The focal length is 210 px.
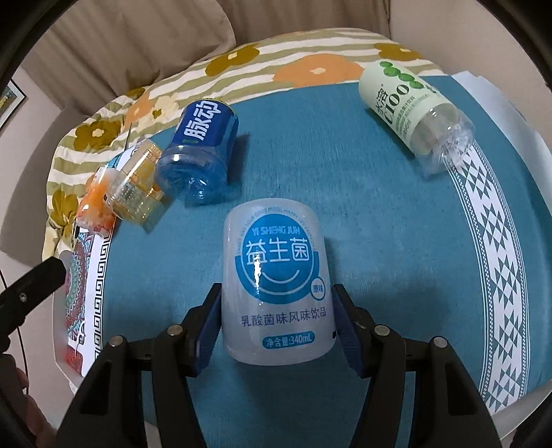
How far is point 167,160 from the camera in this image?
14.4cm

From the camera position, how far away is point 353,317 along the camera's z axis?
83 mm

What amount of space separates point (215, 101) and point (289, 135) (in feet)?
0.265

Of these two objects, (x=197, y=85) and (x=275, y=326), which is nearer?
(x=275, y=326)

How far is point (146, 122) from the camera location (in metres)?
0.714

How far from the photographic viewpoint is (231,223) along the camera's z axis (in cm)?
10.3

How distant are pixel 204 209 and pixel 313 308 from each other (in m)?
0.145

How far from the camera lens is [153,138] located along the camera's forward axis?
282mm

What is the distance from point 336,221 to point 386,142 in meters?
0.098

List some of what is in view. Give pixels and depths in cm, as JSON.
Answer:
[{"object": "white probiotic-drink cup", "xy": [278, 276], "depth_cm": 8.7}]

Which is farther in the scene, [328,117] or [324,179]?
[328,117]

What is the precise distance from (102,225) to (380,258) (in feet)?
0.993

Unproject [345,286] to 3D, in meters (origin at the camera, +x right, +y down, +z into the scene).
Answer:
(0.047, 0.035, 0.135)

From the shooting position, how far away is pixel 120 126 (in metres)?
0.832

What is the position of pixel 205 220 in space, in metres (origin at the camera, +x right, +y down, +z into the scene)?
(-0.064, -0.013, 0.186)

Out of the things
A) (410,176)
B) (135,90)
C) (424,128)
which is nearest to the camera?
(424,128)

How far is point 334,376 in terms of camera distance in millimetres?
114

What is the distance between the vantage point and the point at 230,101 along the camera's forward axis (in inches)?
22.49
